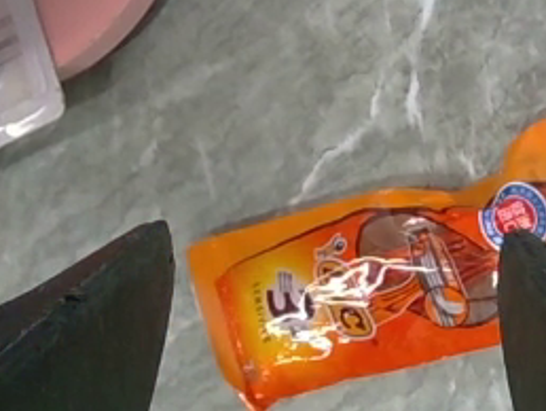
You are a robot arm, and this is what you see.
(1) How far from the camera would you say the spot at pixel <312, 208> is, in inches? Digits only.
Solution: 13.5
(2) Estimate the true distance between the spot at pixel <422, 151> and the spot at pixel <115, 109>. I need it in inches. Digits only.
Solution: 5.6
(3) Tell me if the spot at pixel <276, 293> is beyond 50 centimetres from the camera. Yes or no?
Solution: No.
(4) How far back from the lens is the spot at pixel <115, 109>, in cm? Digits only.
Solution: 38.2
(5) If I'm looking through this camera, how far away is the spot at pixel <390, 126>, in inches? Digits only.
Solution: 13.0
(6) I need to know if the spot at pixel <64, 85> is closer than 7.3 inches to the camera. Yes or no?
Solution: No.
